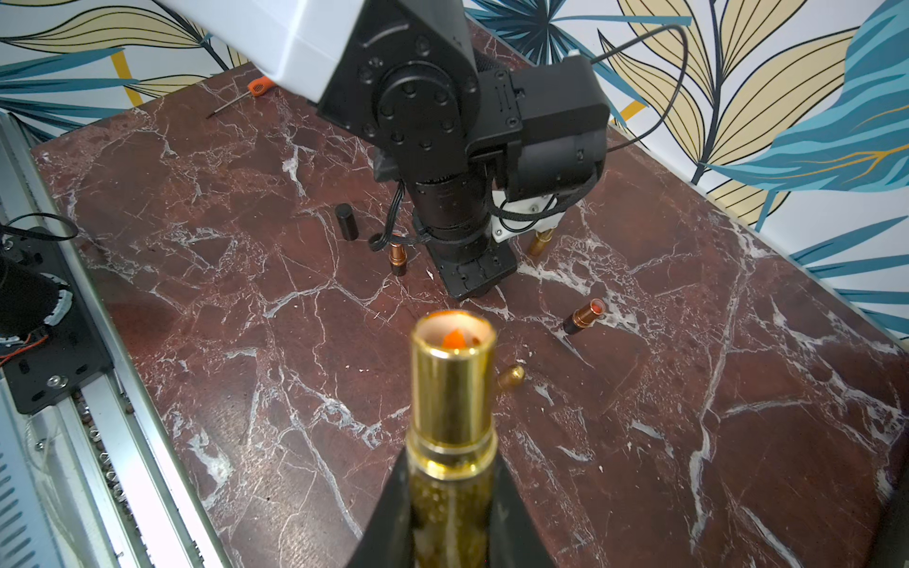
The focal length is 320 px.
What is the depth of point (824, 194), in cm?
42.2
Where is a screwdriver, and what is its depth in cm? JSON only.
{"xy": [253, 89], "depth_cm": 48.9}
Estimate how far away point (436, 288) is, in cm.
39.1
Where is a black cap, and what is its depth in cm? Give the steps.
Location: (342, 211)
Edges: (342, 203), (352, 240)
Size in pixels = sqrt((352 - 342)^2 + (240 - 203)^2) = 38 px
Real size ≈ 4.6 cm
Depth = focal length * real size / size in pixels = 320 * 4.6 / 38 = 38.7 cm
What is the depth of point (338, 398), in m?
0.33
